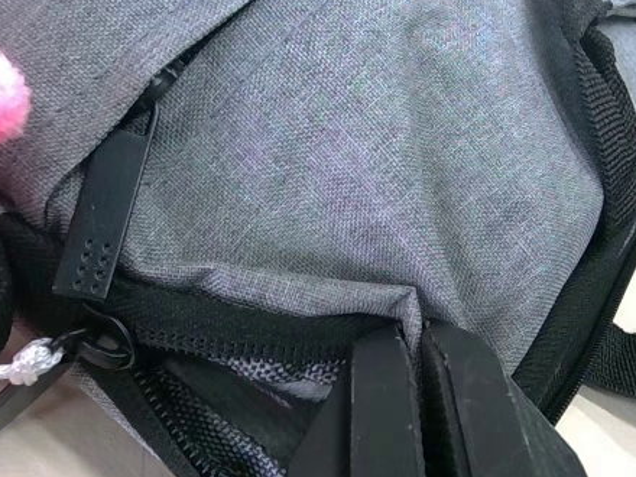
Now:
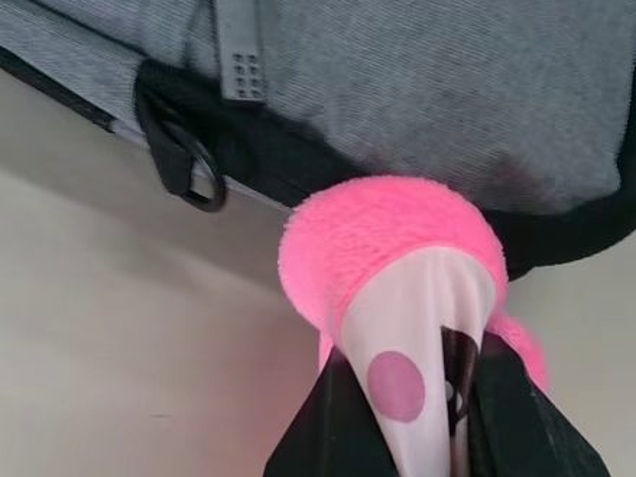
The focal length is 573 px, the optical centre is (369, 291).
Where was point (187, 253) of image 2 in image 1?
hidden
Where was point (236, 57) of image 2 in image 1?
moved
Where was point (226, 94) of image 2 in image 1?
moved
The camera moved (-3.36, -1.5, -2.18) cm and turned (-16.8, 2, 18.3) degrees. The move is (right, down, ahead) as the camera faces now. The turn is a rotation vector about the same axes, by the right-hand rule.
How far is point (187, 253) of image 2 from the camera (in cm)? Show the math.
In image 1: hidden, so can't triangulate
Depth ≈ 13.0 cm
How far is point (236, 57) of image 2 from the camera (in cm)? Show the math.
In image 1: it moved, so can't triangulate
Depth ≈ 10.2 cm
